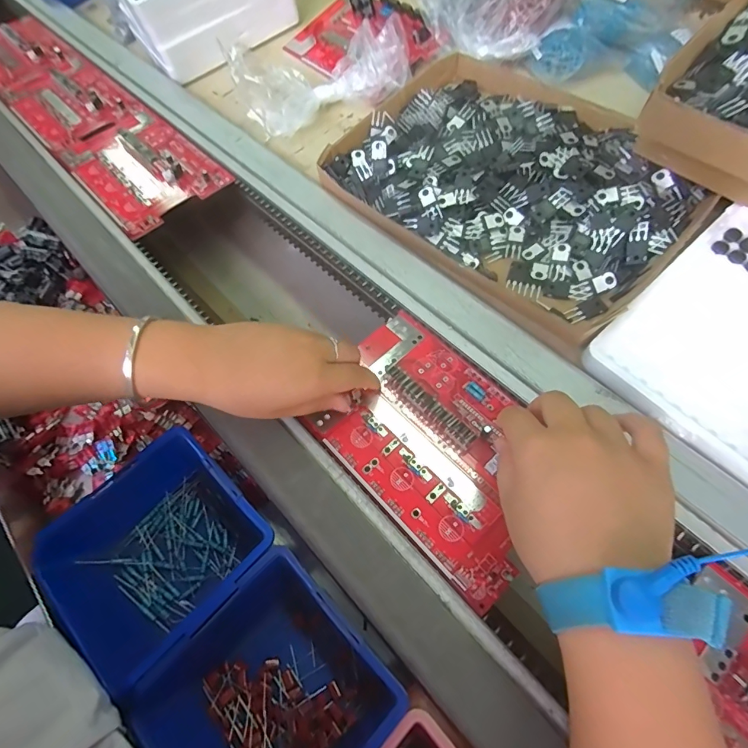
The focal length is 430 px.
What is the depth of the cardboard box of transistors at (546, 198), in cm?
40.1
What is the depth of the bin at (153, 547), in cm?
29.8
